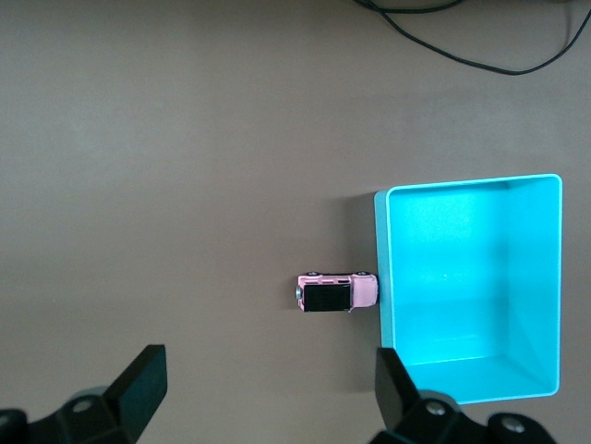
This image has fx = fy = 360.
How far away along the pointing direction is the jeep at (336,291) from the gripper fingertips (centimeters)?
36.6 cm

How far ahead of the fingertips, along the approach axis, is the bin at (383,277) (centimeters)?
36.3 cm

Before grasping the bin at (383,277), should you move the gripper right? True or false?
True

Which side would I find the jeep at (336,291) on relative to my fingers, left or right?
Right

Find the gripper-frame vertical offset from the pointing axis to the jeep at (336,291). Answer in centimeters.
8.6 cm down

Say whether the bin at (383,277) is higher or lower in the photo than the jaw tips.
Higher

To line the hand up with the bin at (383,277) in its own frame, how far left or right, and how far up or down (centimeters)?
14.2 cm right; 6.4 cm down

